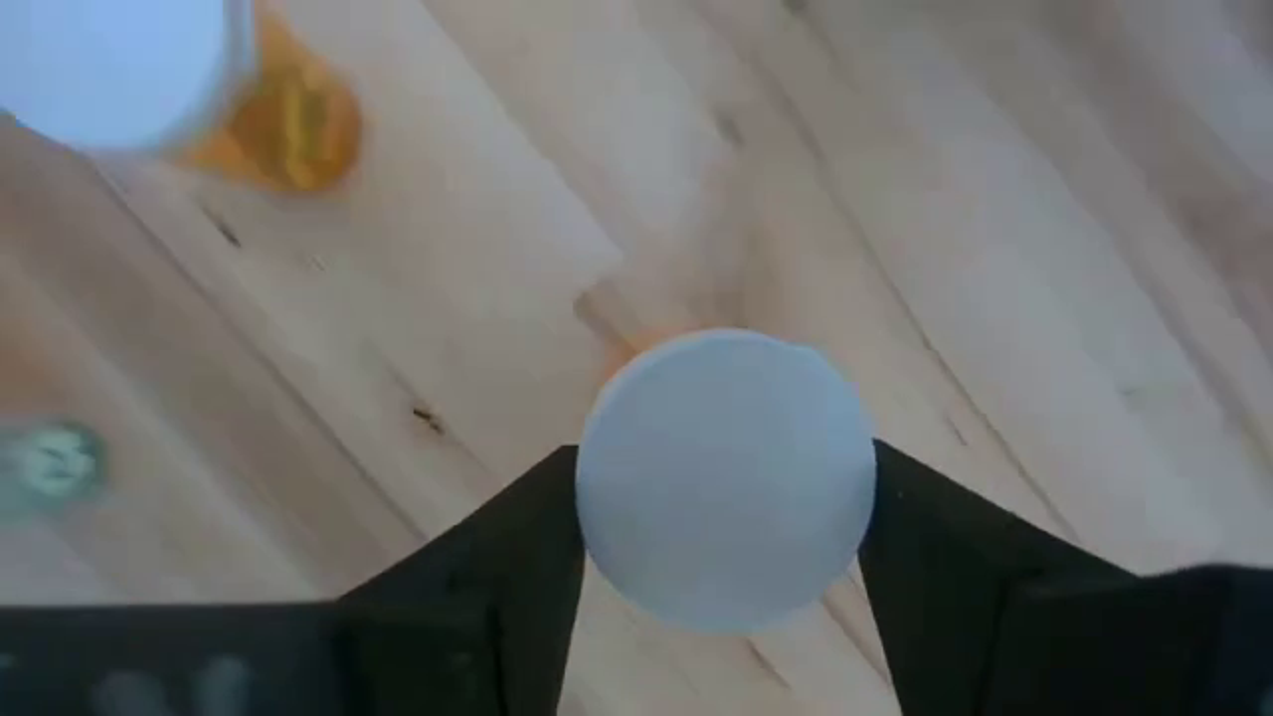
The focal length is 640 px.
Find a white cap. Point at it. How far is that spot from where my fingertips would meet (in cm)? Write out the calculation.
Where the fingertips would meet: at (703, 469), depth ≈ 10.9 cm
White cap: at (727, 450), depth ≈ 8.9 cm
Ahead = object depth − fingertip depth = 8.9 − 10.9 = -2.0 cm
Right of the fingertips ≈ 0.1 cm
Down from the fingertips ≈ -0.6 cm
Total distance = √(ahead² + right² + down²) = √((-2.0)² + 0.1² + (-0.6)²) = 2.1 cm
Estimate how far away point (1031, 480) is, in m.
0.189
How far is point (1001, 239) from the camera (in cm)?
18.4
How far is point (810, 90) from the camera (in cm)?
18.0
